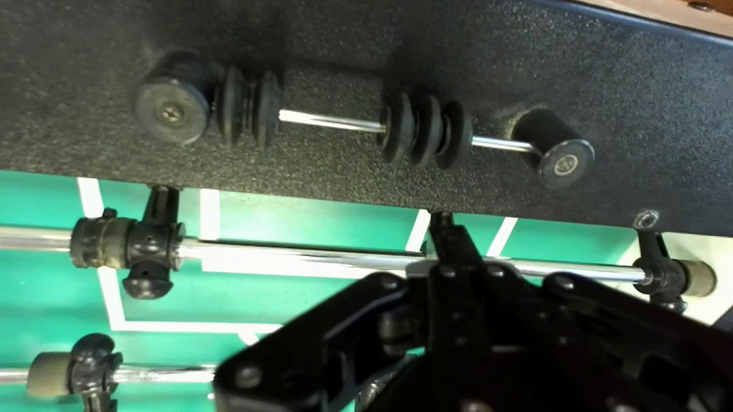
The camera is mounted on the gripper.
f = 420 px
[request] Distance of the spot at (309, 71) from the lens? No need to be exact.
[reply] About 177 mm
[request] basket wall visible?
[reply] No
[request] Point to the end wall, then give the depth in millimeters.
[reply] (320, 172), 207 mm
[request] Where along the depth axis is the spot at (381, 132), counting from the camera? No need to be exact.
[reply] About 178 mm
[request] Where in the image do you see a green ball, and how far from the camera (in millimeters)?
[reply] Green ball not visible
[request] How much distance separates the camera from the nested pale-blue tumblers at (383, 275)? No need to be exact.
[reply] Nested pale-blue tumblers not found
